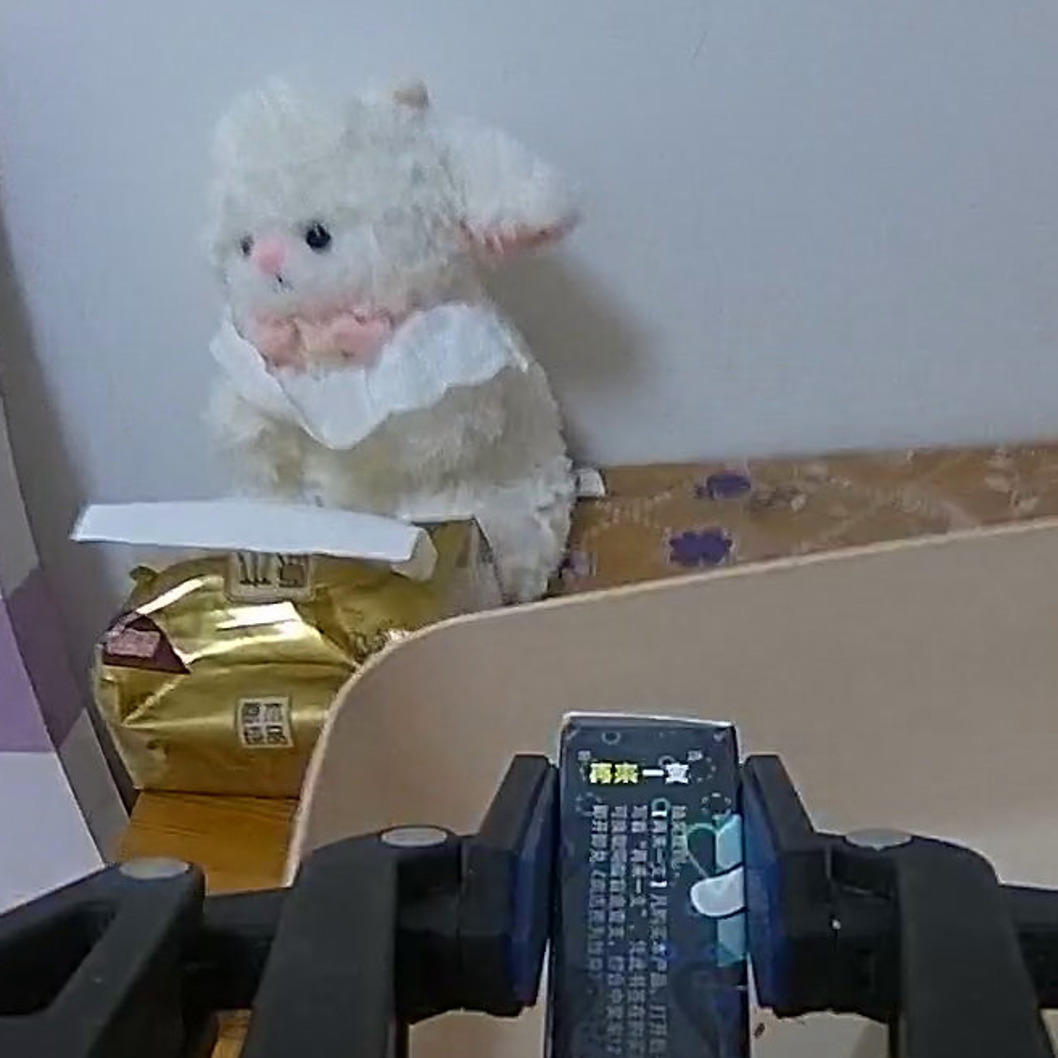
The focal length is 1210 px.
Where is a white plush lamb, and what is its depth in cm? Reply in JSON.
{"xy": [374, 385], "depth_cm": 45.5}
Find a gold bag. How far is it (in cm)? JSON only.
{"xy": [223, 669], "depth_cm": 41.2}
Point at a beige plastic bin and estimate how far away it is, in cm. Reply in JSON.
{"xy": [1053, 698], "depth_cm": 34.6}
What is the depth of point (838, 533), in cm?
55.4
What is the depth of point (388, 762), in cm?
29.8
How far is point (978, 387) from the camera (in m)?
0.602
